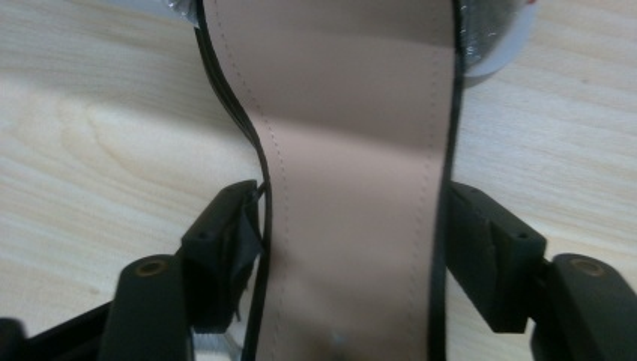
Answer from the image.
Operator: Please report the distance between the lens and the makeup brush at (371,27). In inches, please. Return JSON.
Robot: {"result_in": null}
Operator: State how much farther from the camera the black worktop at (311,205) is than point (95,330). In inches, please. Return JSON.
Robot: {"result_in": null}
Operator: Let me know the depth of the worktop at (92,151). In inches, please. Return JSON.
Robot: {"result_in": 5.2}
